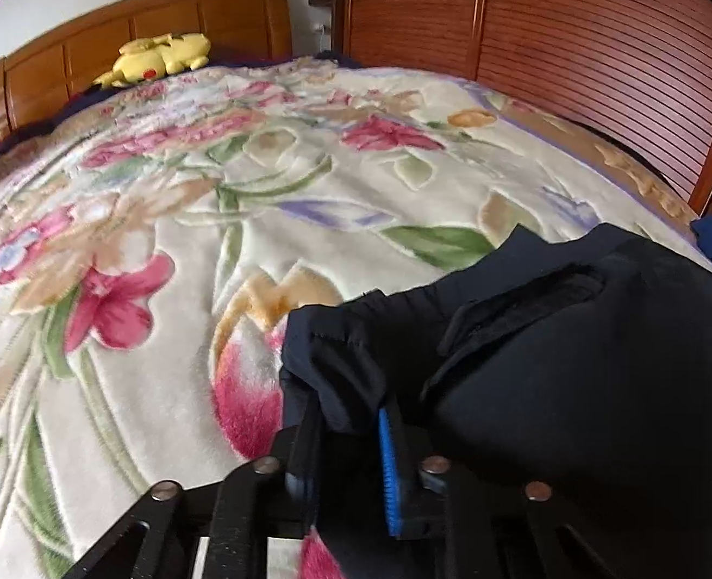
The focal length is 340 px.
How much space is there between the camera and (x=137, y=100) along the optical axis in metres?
0.790

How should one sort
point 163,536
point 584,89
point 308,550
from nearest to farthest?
point 163,536, point 308,550, point 584,89

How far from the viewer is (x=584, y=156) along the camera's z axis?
15.58 inches

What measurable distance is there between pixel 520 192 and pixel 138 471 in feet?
1.267

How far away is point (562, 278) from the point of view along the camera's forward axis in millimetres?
153

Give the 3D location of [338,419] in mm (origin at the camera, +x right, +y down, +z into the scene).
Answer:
(-6, 43, 107)

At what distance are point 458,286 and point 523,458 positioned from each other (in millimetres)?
93

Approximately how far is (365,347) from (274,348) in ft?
0.225

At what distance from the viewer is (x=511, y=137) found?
0.431m

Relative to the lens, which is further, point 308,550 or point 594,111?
point 594,111

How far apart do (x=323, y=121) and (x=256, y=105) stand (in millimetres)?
232

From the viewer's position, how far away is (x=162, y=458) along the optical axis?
121mm

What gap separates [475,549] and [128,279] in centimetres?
25.3

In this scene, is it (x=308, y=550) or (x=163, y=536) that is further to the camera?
(x=308, y=550)

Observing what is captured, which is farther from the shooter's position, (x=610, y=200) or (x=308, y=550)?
(x=610, y=200)

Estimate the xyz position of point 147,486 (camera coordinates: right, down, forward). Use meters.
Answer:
(-0.094, 0.086, 0.109)

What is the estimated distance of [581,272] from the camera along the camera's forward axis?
0.506 ft

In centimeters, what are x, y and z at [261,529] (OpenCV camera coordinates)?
(-2.0, 5.1, 5.7)

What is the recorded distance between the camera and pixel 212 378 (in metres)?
0.155

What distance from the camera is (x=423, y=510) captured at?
0.064 m

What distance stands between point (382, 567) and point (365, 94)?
0.711 m

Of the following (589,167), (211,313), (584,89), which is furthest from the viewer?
(584,89)

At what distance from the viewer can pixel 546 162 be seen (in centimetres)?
38.7
